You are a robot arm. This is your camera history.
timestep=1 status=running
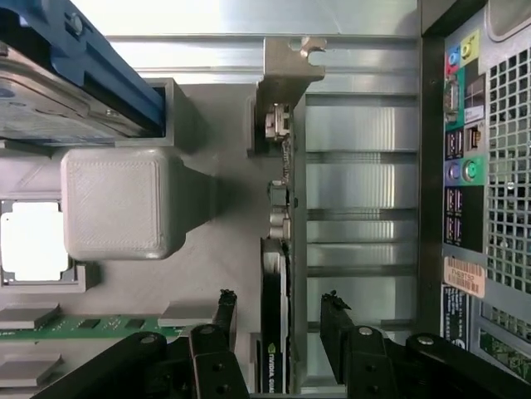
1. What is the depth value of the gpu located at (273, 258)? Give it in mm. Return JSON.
{"answer_mm": 149}
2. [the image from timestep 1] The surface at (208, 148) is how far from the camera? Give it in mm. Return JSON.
{"answer_mm": 220}
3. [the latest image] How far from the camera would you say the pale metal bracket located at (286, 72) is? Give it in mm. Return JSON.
{"answer_mm": 100}
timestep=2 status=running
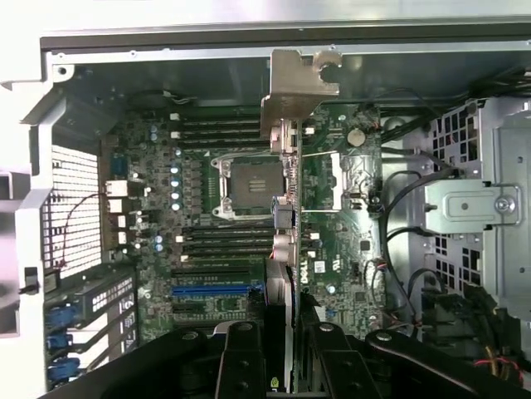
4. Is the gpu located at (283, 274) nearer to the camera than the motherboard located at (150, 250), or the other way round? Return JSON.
{"answer": "gpu"}
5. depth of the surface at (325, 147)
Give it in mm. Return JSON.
{"answer_mm": 370}
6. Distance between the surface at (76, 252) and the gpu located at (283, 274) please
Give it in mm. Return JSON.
{"answer_mm": 230}
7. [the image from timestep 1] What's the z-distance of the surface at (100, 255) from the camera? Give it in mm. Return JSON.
{"answer_mm": 81}
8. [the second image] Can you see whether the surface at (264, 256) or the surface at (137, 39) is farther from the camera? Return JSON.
{"answer": "surface at (264, 256)"}
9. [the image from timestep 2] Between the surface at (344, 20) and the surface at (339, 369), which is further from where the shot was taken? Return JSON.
{"answer": "surface at (344, 20)"}
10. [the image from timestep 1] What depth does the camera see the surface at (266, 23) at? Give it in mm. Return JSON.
{"answer_mm": 224}
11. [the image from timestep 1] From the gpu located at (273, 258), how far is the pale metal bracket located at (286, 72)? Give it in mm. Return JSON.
{"answer_mm": 82}
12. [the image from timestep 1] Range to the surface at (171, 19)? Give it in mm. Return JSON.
{"answer_mm": 223}
